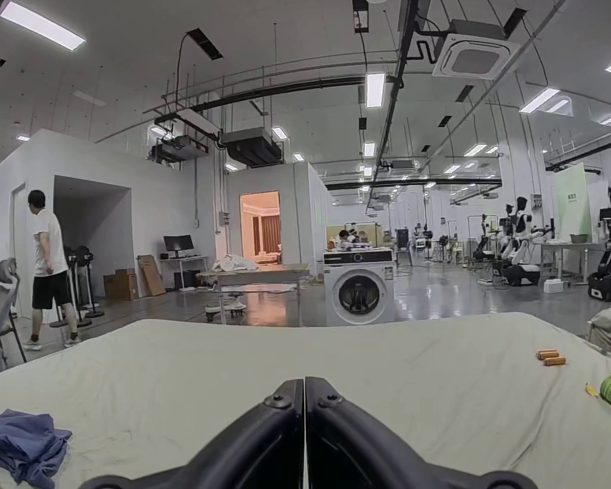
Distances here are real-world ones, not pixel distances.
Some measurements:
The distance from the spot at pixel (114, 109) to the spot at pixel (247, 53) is 4.48m.
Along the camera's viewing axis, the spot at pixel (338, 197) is 8.48m out.
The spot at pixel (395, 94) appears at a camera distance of 4.70m.
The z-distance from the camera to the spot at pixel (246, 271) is 2.44m.
